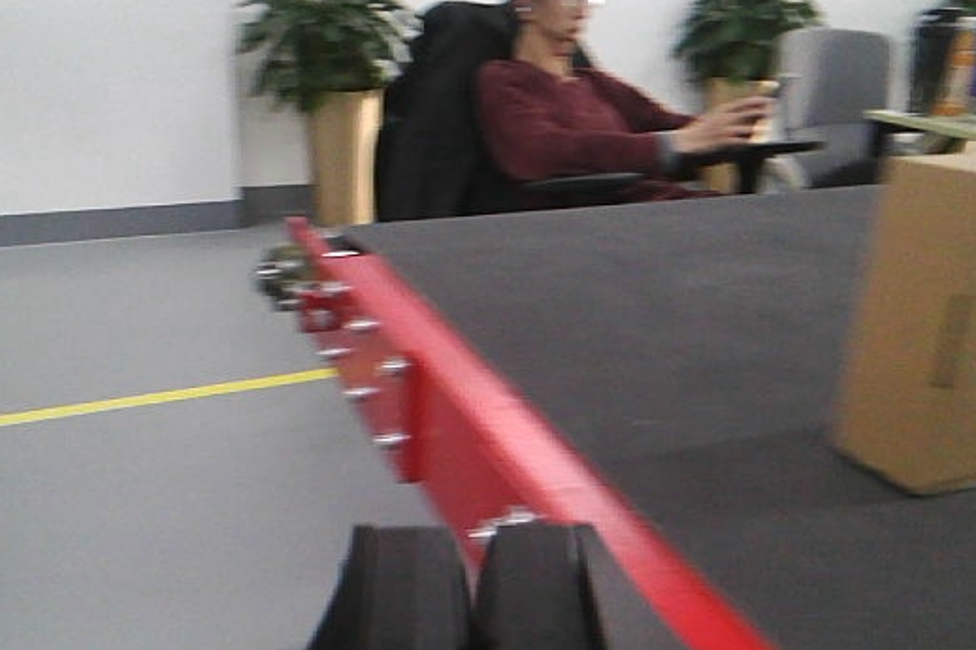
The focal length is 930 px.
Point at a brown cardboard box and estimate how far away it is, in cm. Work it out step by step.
Location: (971, 315)
Edges: (953, 155), (953, 488)
Apparent size = 488 - 155 = 333 px
Actual size ~ 17.5 cm
Distance = focal length * actual size / apparent size = 930 * 17.5 / 333 = 48.9 cm
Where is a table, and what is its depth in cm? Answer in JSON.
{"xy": [490, 456], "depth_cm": 56.6}
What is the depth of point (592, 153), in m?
1.787
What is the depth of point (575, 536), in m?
0.117
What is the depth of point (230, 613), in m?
1.529
